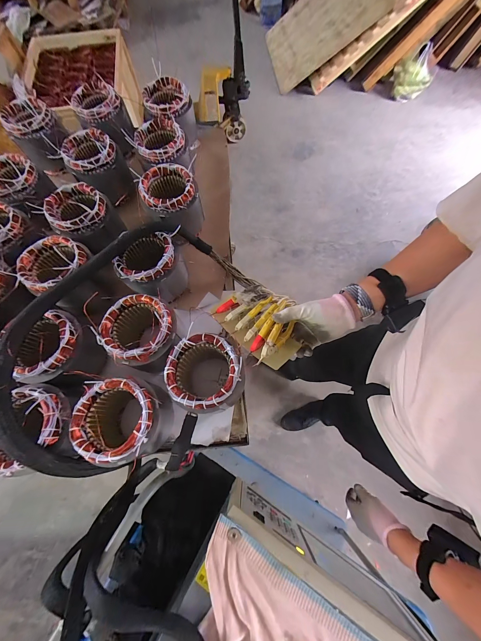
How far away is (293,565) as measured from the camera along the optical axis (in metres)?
0.421

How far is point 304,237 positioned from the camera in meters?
1.902

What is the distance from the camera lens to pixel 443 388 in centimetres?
27.9

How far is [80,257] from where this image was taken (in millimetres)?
571

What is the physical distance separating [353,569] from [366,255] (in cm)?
173.4

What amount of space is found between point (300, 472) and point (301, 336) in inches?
43.07

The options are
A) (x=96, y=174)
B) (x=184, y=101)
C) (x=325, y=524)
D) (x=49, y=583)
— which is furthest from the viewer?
(x=325, y=524)

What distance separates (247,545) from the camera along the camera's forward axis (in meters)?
0.431

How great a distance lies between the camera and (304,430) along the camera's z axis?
131.9cm

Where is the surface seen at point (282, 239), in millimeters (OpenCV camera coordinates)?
(327, -627, 1891)

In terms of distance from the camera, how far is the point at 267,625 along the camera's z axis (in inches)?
15.56

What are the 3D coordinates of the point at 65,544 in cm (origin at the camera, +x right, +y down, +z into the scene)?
(-83.2, 106.8, 116.1)

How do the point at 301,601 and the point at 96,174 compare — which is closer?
the point at 301,601

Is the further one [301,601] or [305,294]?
[305,294]

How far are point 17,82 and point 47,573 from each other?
3.066 metres

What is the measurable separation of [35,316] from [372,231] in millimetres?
2104

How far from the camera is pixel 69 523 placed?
1235mm

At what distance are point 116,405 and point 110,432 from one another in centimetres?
7.1

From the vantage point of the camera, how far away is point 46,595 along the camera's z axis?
434 millimetres

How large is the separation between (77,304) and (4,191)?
378 millimetres

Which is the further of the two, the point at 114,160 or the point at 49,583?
the point at 114,160

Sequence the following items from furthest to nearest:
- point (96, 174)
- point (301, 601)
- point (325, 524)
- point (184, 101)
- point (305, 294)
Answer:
point (305, 294) > point (325, 524) > point (184, 101) > point (96, 174) > point (301, 601)

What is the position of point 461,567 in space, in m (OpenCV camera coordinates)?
(0.327, 0.366, 0.361)
